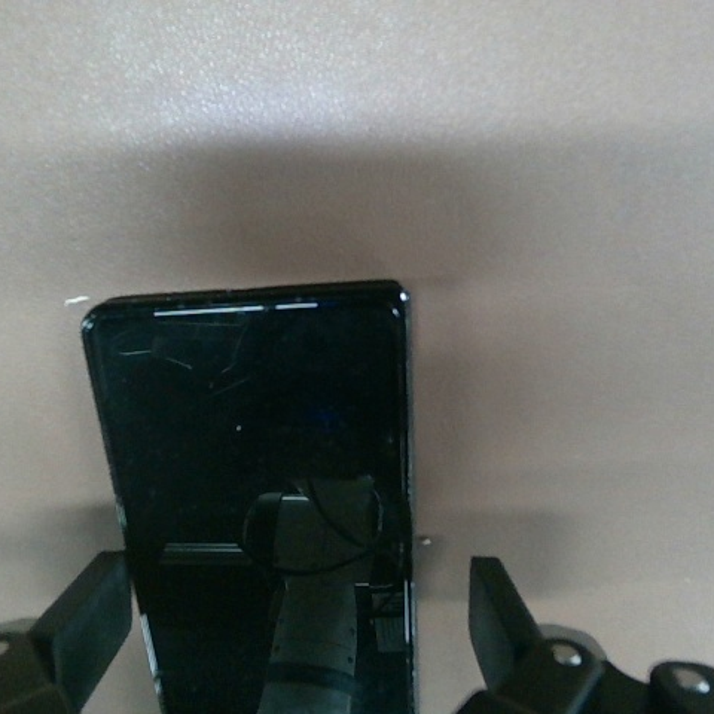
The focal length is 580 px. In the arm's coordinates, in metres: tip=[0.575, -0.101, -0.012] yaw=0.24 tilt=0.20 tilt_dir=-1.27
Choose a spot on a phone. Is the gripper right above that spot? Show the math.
Phone: at (255, 446)
Going straight down, the gripper lands at: (305, 568)
Gap right in the picture ≈ -0.009 m
Gap up in the picture ≈ 0.048 m
Picture right, in the arm's axes = (cos(yaw), sin(yaw)) = (cos(0.24), sin(0.24)) = (0.971, 0.238)
Picture up, in the arm's axes = (-sin(yaw), cos(yaw)) = (-0.238, 0.971)
Move = gap right × picture right + gap up × picture up = -0.009 × (0.971, 0.238) + 0.048 × (-0.238, 0.971) = (-0.020, 0.044) m
Goal = tip + move = (0.575, -0.101) + (-0.020, 0.044) = (0.555, -0.057) m
Length of the move = √((-0.020)² + 0.044²) = 0.048 m
Lined up (within 0.02 m)? 0.048 ≥ 0.02, so no
